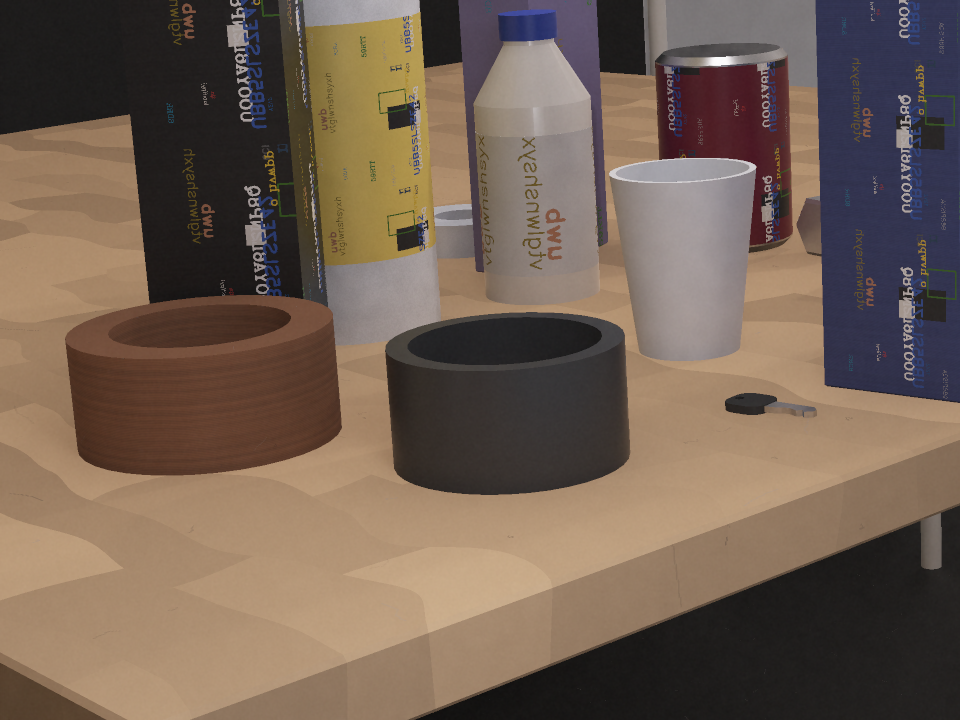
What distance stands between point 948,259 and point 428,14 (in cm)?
340.8

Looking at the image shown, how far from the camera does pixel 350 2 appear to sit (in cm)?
101.3

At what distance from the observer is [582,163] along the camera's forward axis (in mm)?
1103

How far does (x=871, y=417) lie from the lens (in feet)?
2.87

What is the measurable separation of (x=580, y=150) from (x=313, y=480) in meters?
0.33

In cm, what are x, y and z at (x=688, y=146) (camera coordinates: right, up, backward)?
(11.5, 11.8, -119.1)

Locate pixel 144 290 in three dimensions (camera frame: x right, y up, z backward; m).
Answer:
(-0.188, 0.039, -1.208)

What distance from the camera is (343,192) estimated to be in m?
1.03

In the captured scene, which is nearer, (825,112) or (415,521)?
(415,521)

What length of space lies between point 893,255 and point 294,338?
249 mm

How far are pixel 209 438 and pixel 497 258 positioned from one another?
0.977 feet

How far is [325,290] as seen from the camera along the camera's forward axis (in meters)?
1.03

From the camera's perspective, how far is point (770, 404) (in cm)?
89.2

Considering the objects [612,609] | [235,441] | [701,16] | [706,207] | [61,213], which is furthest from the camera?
[701,16]

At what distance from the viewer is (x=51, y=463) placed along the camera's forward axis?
2.903ft

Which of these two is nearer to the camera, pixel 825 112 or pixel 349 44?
pixel 825 112

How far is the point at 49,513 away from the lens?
0.82 meters
